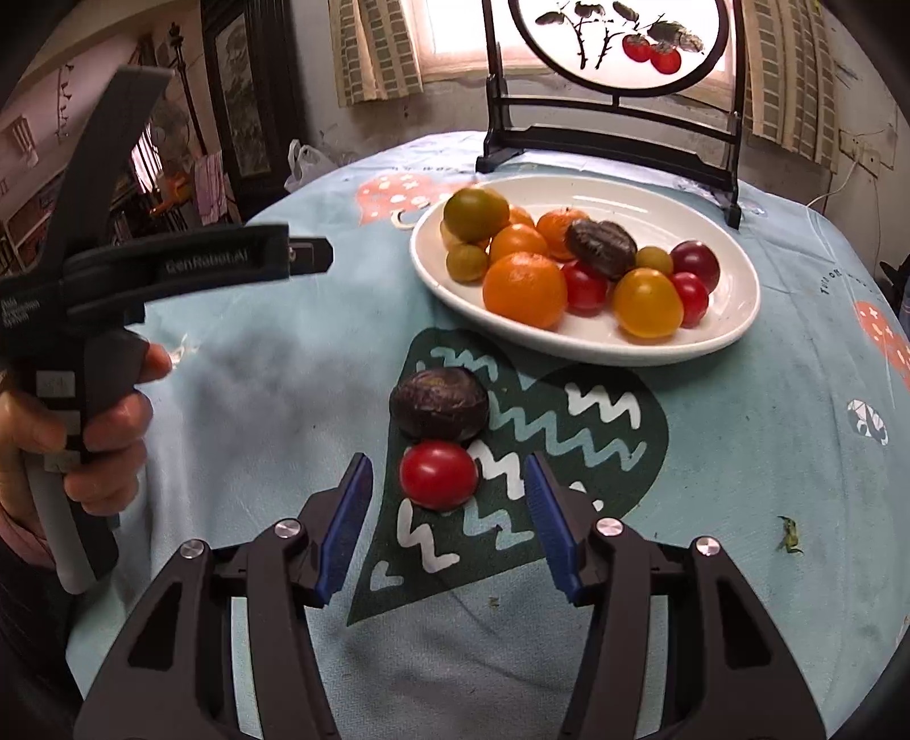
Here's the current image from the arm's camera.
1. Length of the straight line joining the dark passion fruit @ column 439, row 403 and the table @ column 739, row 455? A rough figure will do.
around 15 centimetres
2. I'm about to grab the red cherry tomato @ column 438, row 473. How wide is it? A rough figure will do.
around 3 centimetres
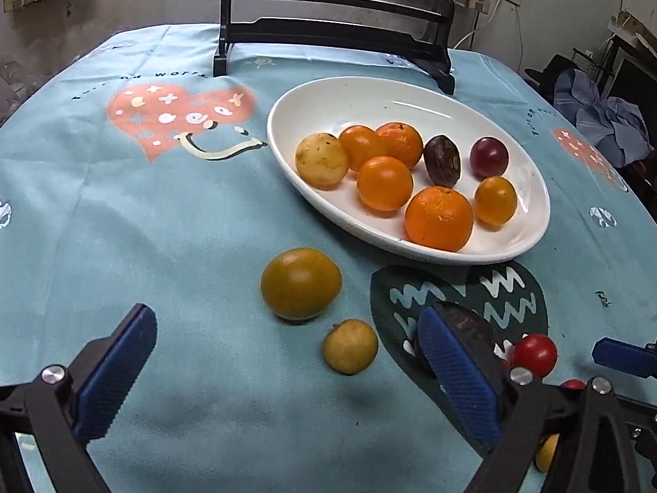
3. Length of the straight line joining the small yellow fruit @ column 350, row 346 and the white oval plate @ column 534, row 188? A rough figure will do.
around 23 centimetres
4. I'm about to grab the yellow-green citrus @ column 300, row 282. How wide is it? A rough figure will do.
around 4 centimetres
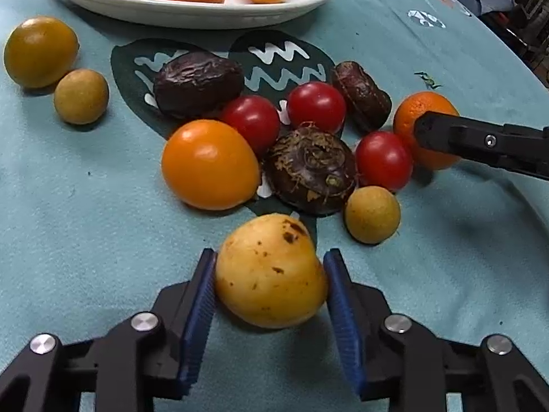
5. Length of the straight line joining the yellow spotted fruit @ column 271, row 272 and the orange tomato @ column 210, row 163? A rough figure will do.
around 5 centimetres
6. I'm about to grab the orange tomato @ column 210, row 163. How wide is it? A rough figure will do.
around 3 centimetres
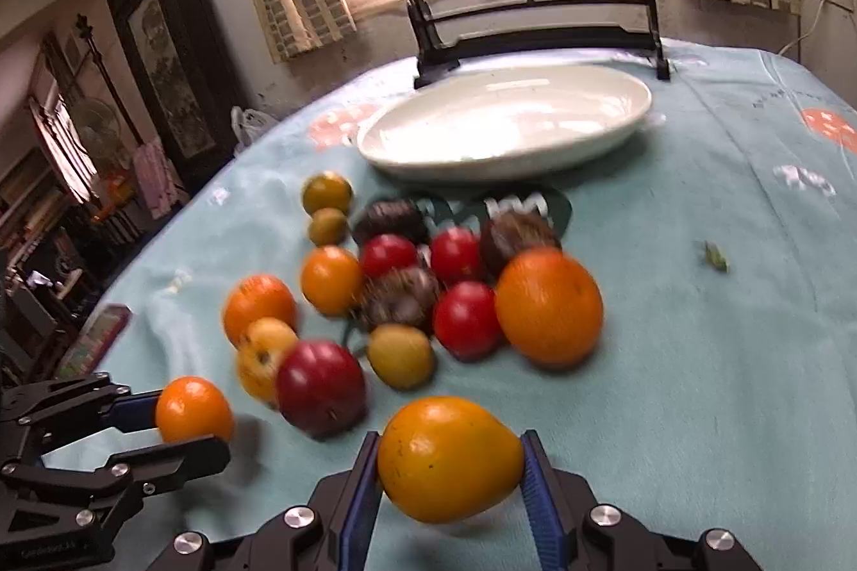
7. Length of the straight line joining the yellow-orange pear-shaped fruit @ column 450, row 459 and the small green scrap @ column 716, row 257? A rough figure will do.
around 17 centimetres
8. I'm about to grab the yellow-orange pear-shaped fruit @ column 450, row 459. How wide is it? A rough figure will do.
around 4 centimetres
